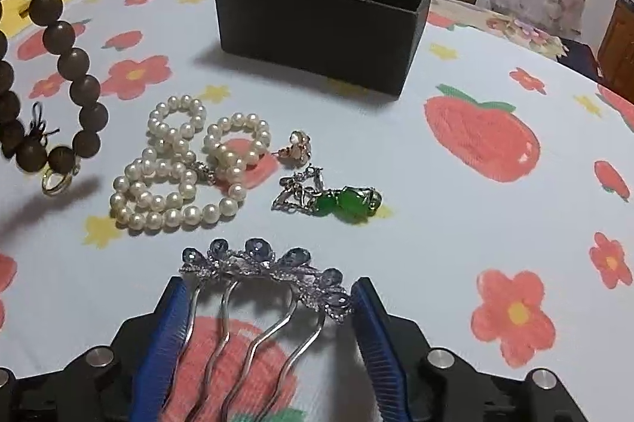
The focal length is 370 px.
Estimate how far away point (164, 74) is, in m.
0.231
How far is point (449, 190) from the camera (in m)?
0.163
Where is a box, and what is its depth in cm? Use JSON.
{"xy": [319, 17], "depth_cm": 19.3}
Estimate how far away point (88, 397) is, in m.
0.060
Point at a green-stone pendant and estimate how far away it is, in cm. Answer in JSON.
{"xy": [334, 202], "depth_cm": 15.7}
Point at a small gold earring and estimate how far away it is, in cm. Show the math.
Position in the image: (299, 145)
Edge pixels: (286, 166), (309, 136)
Size in the image = √((309 - 286)² + (166 - 136)²) = 38 px
Actual size ≈ 1.8 cm
Depth = focal length · actual size / size in the image = 370 · 1.8 / 38 = 17.5 cm
